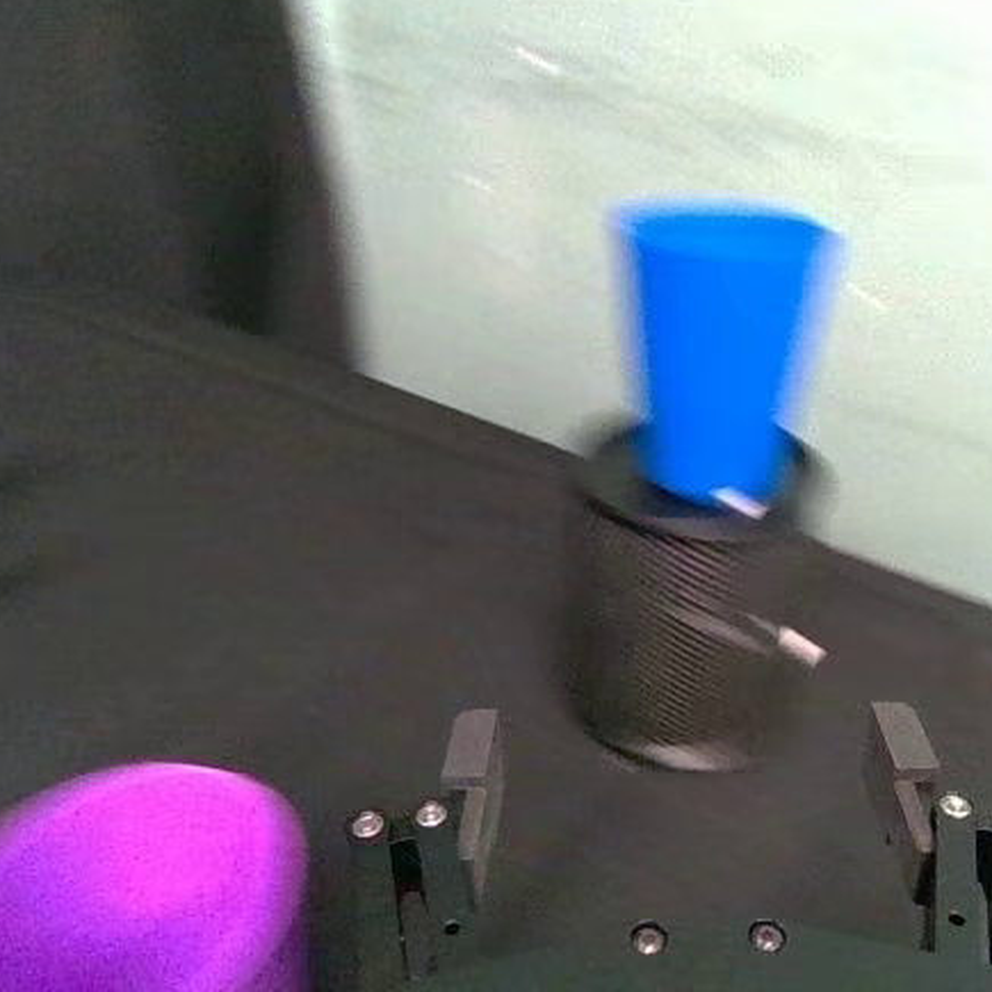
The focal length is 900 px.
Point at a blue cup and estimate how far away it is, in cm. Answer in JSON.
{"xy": [728, 272], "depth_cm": 24.0}
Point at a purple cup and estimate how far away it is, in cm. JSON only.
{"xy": [142, 876], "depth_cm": 20.2}
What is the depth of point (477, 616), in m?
0.38
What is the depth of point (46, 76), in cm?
72.8
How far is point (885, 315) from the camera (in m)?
0.65
